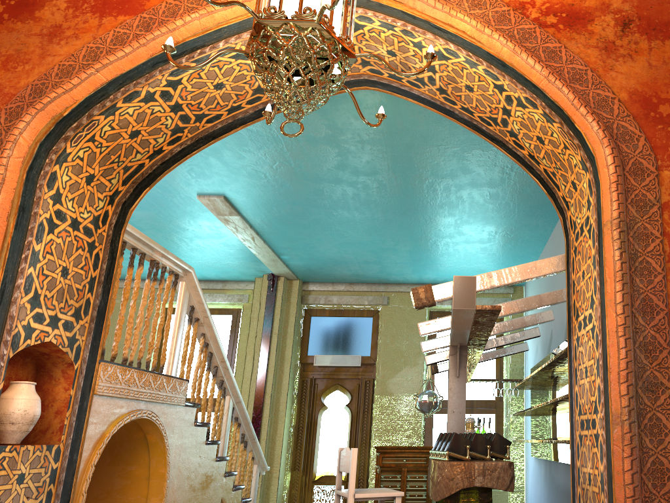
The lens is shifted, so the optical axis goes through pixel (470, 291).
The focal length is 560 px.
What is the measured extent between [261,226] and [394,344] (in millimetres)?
3793

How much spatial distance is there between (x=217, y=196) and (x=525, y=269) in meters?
4.68

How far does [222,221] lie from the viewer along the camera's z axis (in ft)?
26.2

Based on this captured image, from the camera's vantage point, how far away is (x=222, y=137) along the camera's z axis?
471 cm

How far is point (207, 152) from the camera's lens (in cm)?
613

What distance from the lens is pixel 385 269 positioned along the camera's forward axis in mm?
10334

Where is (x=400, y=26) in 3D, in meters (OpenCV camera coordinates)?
(-0.53, -1.91, 4.02)

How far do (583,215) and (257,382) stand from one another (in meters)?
8.00

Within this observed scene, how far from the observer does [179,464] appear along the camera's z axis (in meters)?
5.57

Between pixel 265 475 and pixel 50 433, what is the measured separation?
6589mm

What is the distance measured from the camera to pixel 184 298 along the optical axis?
5723 millimetres

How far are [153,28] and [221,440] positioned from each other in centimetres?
490

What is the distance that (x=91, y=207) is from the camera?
406 centimetres

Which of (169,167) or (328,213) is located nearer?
(169,167)

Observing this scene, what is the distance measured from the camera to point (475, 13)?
3.75 m

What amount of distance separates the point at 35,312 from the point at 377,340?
7.68 m

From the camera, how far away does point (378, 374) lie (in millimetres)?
10851

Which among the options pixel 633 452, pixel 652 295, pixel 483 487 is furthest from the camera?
pixel 483 487

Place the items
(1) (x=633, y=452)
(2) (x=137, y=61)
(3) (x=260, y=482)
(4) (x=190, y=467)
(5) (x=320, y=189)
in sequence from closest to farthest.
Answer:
(1) (x=633, y=452), (2) (x=137, y=61), (4) (x=190, y=467), (5) (x=320, y=189), (3) (x=260, y=482)

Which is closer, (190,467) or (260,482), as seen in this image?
(190,467)

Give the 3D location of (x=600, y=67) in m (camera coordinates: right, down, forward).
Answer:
(0.85, -1.50, 3.72)

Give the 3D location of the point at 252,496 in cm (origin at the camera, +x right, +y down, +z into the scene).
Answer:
(-306, 295, 802)
